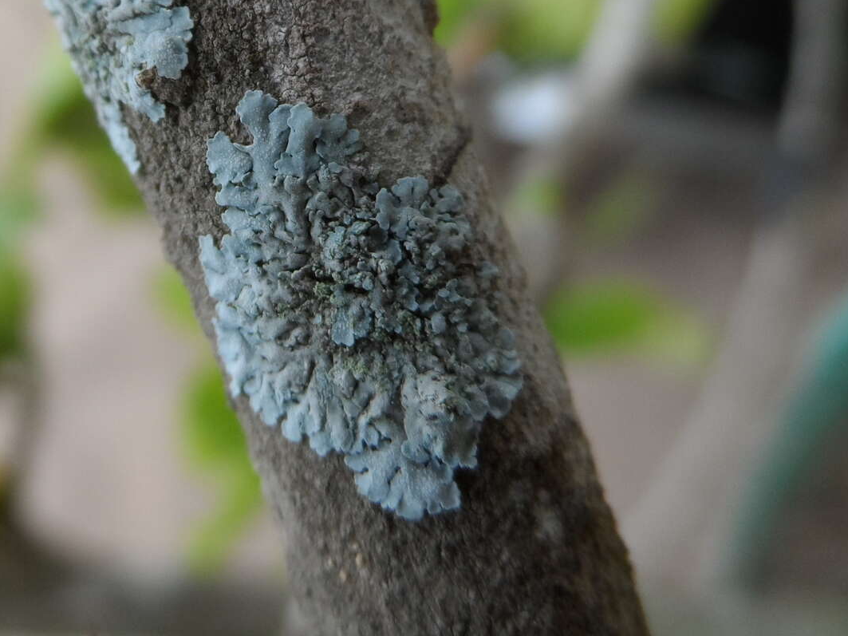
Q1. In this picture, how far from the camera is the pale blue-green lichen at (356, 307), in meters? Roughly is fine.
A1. 0.09m

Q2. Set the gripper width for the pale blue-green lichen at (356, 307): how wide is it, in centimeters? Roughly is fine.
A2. 2cm

